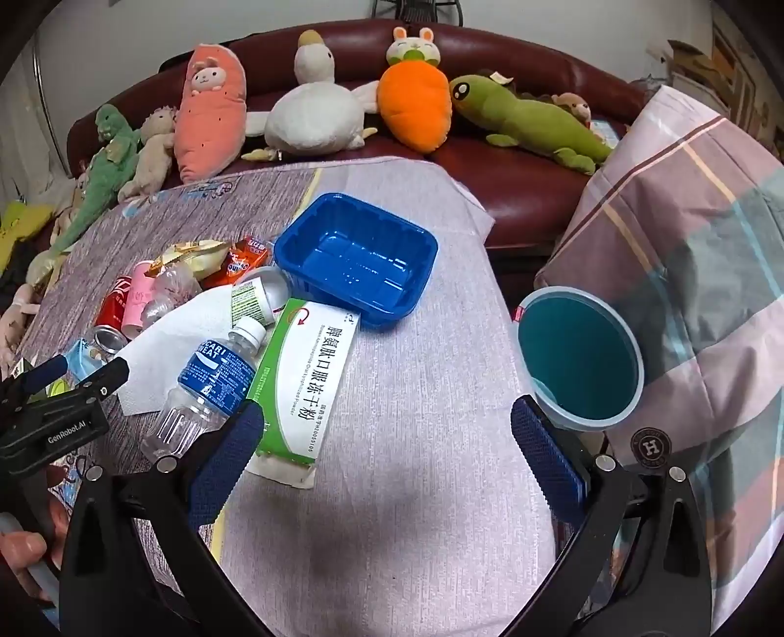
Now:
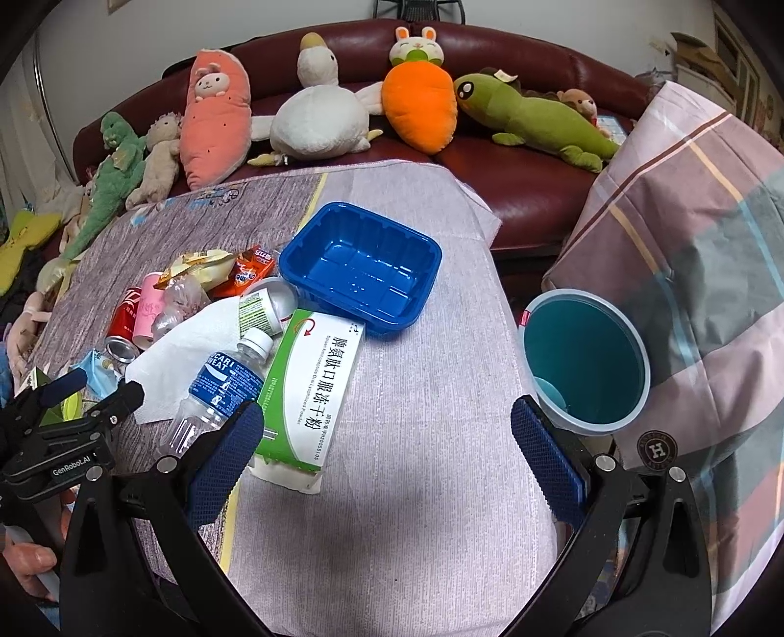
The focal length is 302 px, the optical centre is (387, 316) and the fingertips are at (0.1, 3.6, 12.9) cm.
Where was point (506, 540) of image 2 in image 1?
[507, 536]
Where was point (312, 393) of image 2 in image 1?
[306, 383]
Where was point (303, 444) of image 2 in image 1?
[296, 435]
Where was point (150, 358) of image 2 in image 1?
[138, 346]
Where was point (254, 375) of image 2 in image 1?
[246, 364]
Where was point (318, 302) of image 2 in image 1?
[313, 292]
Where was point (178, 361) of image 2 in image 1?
[167, 350]
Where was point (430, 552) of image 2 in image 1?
[429, 549]
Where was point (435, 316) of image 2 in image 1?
[430, 309]
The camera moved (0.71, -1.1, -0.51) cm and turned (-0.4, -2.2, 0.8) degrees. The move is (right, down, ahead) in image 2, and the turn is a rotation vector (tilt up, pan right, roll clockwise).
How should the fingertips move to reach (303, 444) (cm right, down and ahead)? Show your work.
Match in image 1: (296, 435)
Lens distortion: too large to triangulate
Depth by eye ≈ 21.0 cm
Right of the camera ≈ -6.4 cm
Down from the camera ≈ 9.9 cm
From the fingertips = (right, down, depth) − fingertips = (-6.4, 9.9, 21.0) − (0.1, 3.6, 12.9) = (-6.5, 6.3, 8.1) cm
If I closed now, would that point be between the fingertips? no
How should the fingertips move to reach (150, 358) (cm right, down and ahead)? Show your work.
Match in image 1: (138, 346)
Lens distortion: too large to triangulate
Depth by eye ≈ 22.7 cm
Right of the camera ≈ -23.3 cm
Down from the camera ≈ 4.2 cm
From the fingertips = (right, down, depth) − fingertips = (-23.3, 4.2, 22.7) − (0.1, 3.6, 12.9) = (-23.4, 0.6, 9.8) cm
If I closed now, would that point be between the fingertips? no
